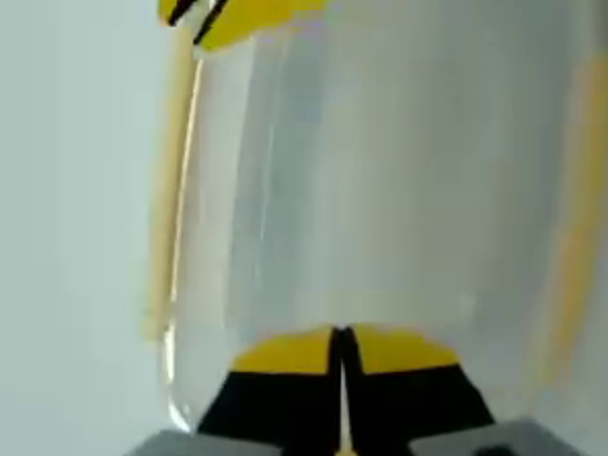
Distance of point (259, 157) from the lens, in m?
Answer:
0.198 m
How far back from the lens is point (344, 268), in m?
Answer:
0.205 m
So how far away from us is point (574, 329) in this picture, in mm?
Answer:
205 mm
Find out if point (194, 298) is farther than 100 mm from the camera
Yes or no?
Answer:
yes
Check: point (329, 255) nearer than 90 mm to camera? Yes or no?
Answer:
no
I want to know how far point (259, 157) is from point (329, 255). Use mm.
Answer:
56 mm
